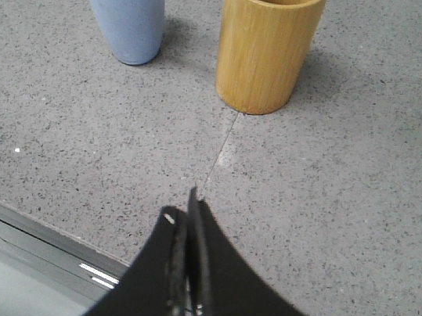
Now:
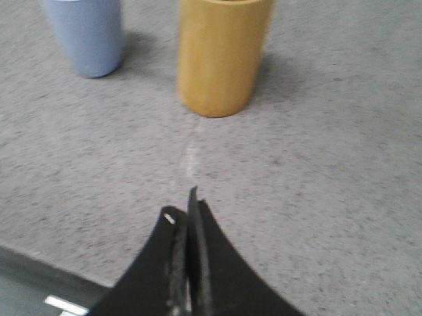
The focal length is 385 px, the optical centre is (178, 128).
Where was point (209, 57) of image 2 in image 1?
[256, 57]
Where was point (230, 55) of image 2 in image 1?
[278, 56]
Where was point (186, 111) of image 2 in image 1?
[224, 106]
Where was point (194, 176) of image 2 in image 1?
[231, 174]
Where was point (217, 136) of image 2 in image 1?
[255, 134]
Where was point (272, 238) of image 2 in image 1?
[306, 243]
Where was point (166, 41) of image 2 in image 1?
[206, 29]
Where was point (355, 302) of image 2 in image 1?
[384, 313]
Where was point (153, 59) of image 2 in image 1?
[194, 48]
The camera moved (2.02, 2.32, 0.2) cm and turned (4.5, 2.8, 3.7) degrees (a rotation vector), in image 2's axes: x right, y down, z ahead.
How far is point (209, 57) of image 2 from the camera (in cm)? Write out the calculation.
Same point in image 1: (256, 57)
Lens distortion: small
Corrected for the turn = (256, 57) rotated by (-4.5, -2.8, -3.7) degrees = (232, 84)
Shift in y = 84 - 57 = 27 px
Pixels from centre = 84 - 128 = -44 px
Depth = (focal length * move down - pixels from centre * move ahead) / shift = (385 * 2.32 - (-44) * 0.2) / 27 = (893.2 - (-8.8)) / 27 = 902 / 27 = 33.4 cm
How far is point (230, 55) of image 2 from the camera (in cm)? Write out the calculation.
Same point in image 1: (278, 56)
Lens distortion: small
Corrected for the turn = (278, 56) rotated by (-4.5, -2.8, -3.7) degrees = (253, 82)
Shift in y = 82 - 55 = 27 px
Pixels from centre = 82 - 128 = -46 px
Depth = (focal length * move down - pixels from centre * move ahead) / shift = (385 * 2.32 - (-46) * 0.2) / 27 = (893.2 - (-9.2)) / 27 = 902.4 / 27 = 33.4 cm
